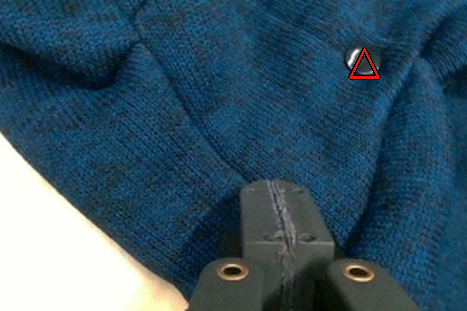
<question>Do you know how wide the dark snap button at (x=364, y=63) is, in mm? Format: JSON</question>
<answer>{"estimate_mm": 16}</answer>
